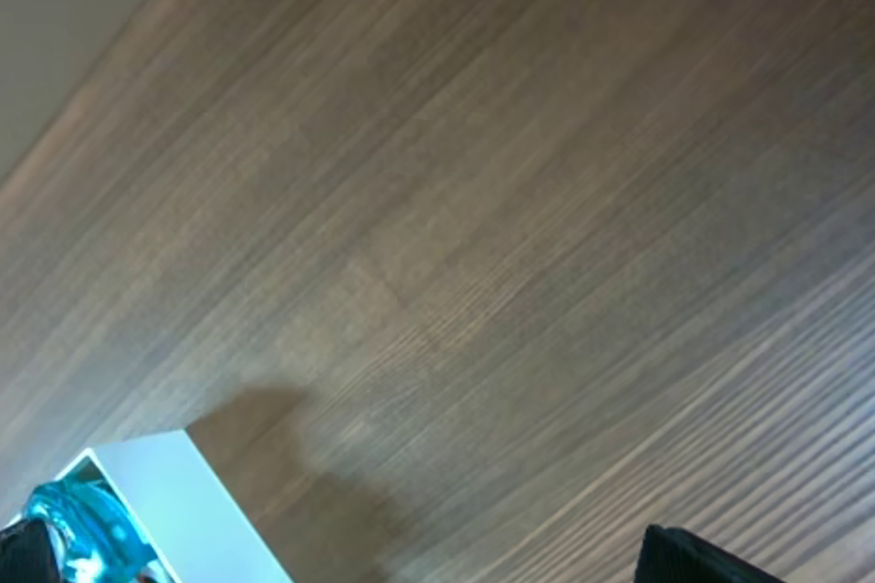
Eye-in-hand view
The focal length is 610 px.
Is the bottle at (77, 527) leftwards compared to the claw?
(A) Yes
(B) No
A
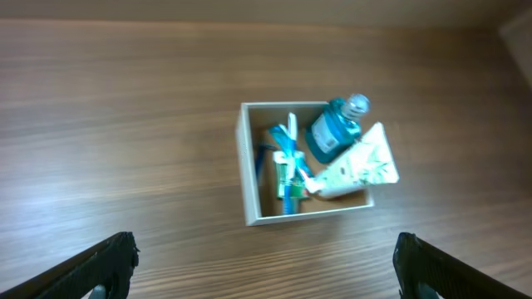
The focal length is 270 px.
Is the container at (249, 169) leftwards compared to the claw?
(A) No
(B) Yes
B
